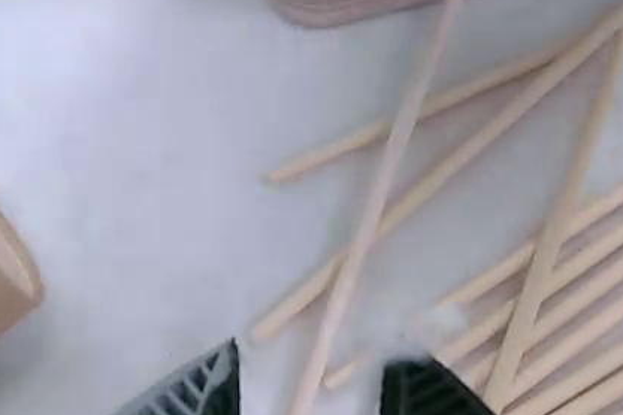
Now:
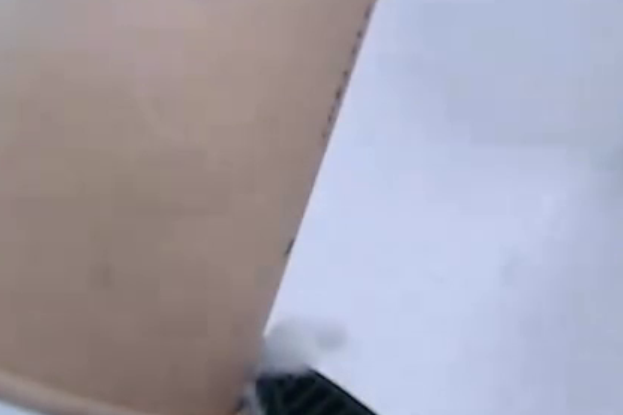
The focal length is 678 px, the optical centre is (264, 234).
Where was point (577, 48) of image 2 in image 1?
out of view
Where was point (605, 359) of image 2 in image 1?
[154, 210]
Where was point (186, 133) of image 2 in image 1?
out of view
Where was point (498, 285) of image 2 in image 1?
[27, 116]
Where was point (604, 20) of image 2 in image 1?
out of view
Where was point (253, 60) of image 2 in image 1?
out of view
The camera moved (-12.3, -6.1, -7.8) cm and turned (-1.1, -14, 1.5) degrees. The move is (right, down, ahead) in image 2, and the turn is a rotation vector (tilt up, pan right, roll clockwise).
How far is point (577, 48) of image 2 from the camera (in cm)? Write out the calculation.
Match in image 1: out of view, so can't triangulate
Depth: about 29.7 cm
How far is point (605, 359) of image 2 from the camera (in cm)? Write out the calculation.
Match in image 1: (154, 210)
Lens distortion: small
Without the rotation = (154, 210) rotated by (1.1, 14, -1.5) degrees = (320, 198)
Disparity in x = 320 - 605 = -285 px
Pixels from centre = 320 - 264 = 56 px
Depth = (focal length * move right - pixels from centre * move ahead) / disparity = (678 * (-12.3) - 56 * (-7.8)) / (-285) = (-8339.4 - (-436.8)) / (-285) = -7902.6 / (-285) = 27.7 cm
